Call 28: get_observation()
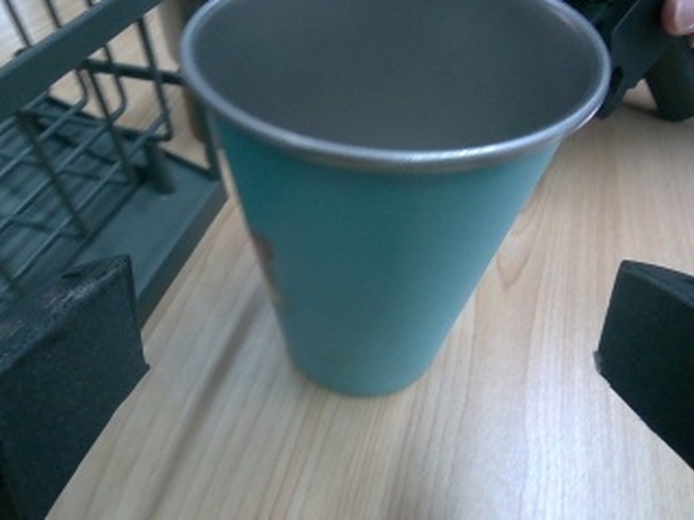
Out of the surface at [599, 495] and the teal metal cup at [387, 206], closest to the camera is the teal metal cup at [387, 206].
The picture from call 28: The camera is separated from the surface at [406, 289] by 10.7cm.
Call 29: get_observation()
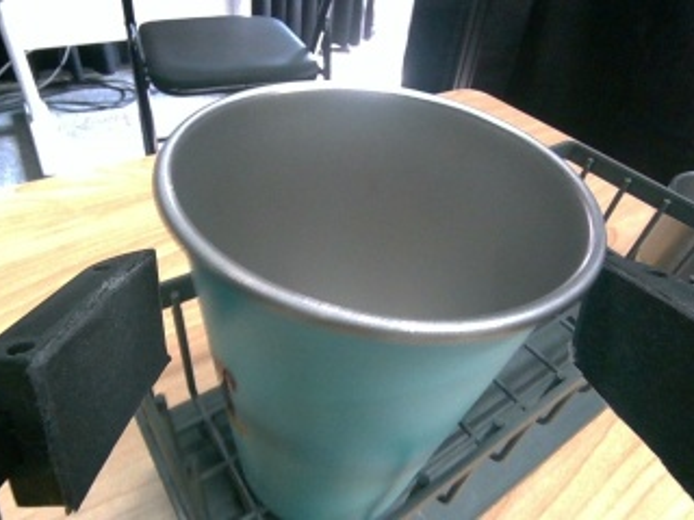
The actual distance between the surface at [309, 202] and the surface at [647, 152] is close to 128.5cm.
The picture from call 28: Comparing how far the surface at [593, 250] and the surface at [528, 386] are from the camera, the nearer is the surface at [528, 386].
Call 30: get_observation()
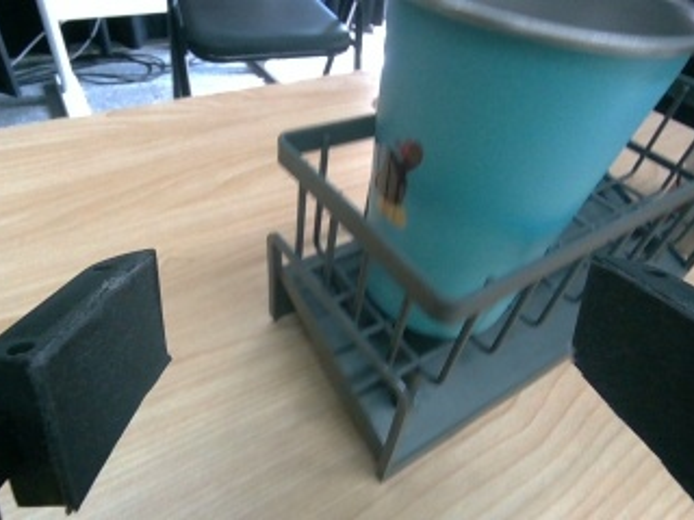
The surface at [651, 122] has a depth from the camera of 46.5cm.
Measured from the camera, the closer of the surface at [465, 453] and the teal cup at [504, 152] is the teal cup at [504, 152].
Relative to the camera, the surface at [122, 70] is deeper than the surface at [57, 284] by 153.7cm.
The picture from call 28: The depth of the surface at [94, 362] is 7.2cm.
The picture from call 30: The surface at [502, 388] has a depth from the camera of 20.7cm.
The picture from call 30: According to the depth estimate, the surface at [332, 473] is 18.5cm from the camera.
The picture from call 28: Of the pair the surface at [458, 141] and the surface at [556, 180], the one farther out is the surface at [556, 180].
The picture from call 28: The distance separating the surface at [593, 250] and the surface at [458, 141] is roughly 11.1cm.
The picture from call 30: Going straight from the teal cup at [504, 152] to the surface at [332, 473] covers 13.7cm.
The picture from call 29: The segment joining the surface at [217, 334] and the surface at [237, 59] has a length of 102.8cm.
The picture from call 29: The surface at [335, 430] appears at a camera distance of 8.7cm.
